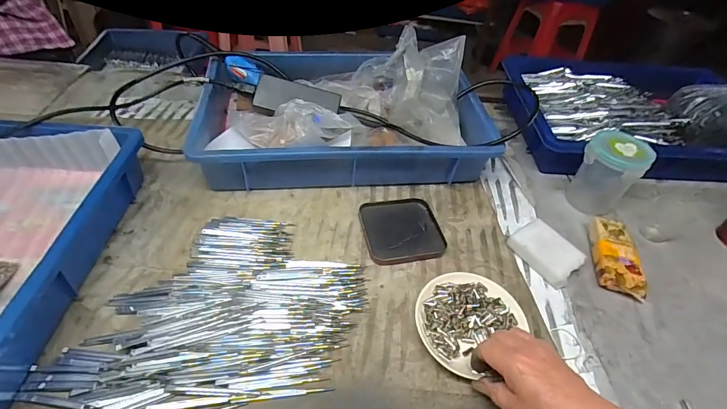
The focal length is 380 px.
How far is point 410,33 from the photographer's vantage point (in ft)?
1.887

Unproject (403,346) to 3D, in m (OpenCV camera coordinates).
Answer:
(0.042, 0.150, 0.403)

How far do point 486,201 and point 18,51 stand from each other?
1062 mm

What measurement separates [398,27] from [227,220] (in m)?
1.993

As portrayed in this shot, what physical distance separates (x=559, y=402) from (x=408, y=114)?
1.343 feet

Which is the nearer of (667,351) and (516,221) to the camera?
(667,351)

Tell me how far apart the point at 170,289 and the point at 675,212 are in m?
0.675

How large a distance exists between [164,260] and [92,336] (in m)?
0.102

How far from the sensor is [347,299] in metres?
0.427

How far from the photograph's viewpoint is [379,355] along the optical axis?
0.394 meters

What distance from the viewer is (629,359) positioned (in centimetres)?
41.1

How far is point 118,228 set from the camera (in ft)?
1.548

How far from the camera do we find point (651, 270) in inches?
19.29

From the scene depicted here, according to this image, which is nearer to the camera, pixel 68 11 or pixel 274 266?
pixel 274 266

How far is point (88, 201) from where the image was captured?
1.328 feet

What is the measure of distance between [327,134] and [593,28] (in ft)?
5.756

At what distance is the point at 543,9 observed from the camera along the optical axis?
5.642 ft

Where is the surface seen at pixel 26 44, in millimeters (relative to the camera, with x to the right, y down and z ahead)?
(-773, -366, 874)

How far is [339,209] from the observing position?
1.754 ft

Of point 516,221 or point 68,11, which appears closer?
point 516,221

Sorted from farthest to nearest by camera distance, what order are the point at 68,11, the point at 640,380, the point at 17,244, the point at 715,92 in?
1. the point at 68,11
2. the point at 715,92
3. the point at 17,244
4. the point at 640,380

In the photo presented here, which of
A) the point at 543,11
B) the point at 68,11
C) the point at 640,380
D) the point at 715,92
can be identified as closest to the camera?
the point at 640,380

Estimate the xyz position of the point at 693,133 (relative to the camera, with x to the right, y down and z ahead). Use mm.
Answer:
(537, -115, 620)
